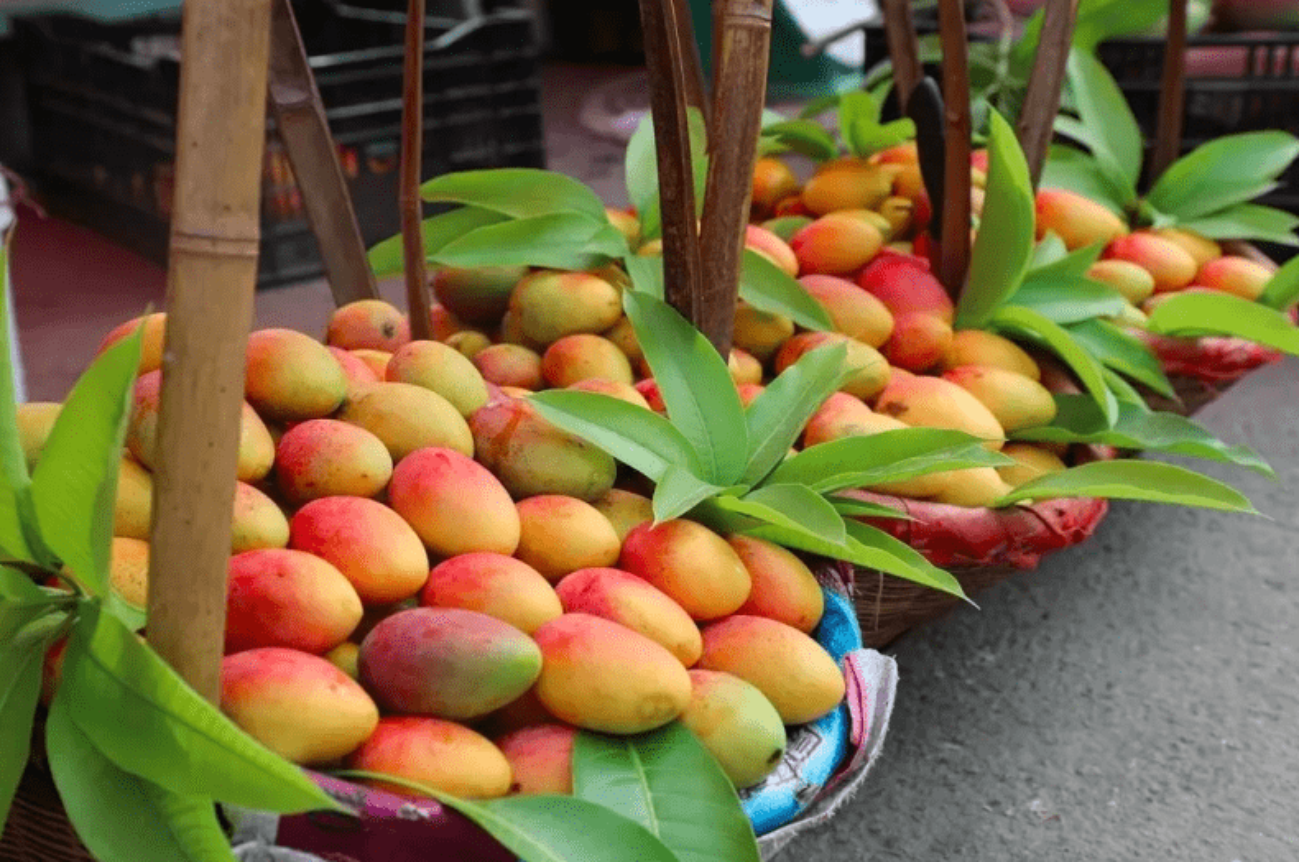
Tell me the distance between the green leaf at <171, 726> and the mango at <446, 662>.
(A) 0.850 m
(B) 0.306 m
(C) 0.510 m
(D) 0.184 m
(D) 0.184 m

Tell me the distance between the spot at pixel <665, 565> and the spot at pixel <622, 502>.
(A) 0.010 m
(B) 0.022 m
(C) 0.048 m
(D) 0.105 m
(D) 0.105 m

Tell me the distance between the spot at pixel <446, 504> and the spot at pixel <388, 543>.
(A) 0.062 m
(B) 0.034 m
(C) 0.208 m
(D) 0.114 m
(A) 0.062 m

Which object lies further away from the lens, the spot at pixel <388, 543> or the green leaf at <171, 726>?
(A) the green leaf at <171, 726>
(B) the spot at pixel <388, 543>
(B) the spot at pixel <388, 543>

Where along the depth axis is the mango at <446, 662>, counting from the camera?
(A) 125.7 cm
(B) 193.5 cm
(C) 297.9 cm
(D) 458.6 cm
(A) 125.7 cm

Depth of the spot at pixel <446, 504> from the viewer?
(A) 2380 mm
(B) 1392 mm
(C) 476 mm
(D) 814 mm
(B) 1392 mm

